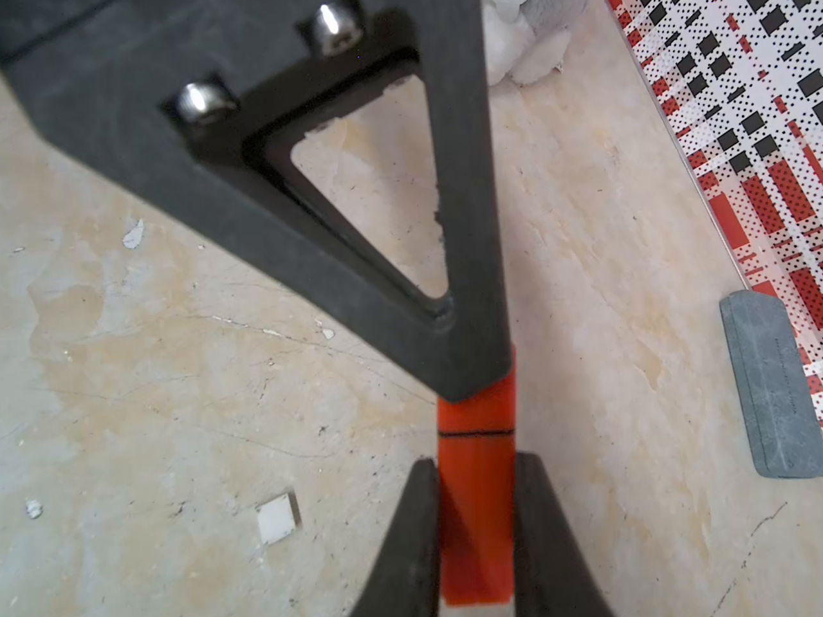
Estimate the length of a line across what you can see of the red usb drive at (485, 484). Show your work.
Actual size ≈ 1.6 cm
Opposite edges: (440, 484), (514, 484)
Apparent size = 514 − 440 = 74 px
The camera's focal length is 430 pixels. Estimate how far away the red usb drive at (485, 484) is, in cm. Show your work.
Distance from the camera = focal length × actual size / apparent size = 430 × 1.6 / 74 = 9.3 cm
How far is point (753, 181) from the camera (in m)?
0.530
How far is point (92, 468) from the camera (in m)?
0.204
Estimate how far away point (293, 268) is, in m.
0.070
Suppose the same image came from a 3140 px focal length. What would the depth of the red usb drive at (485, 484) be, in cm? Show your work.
Distance from the camera = focal length × actual size / apparent size = 3140 × 1.6 / 74 = 67.9 cm
